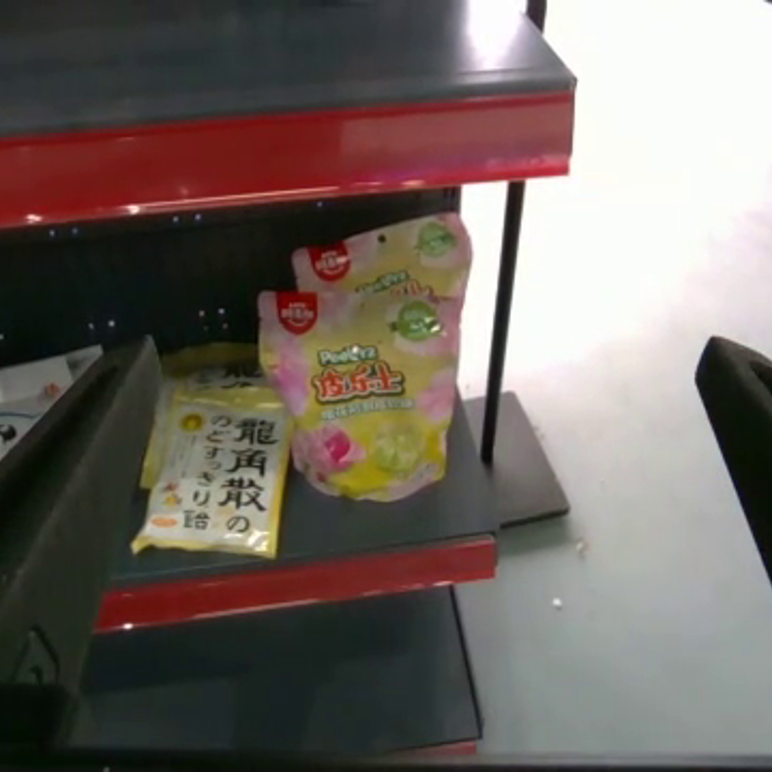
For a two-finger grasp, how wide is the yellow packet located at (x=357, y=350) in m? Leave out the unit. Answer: 0.155
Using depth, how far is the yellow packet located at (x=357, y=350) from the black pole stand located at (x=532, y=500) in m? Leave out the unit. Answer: 0.761
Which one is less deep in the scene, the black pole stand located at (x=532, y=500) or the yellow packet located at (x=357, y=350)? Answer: yellow packet
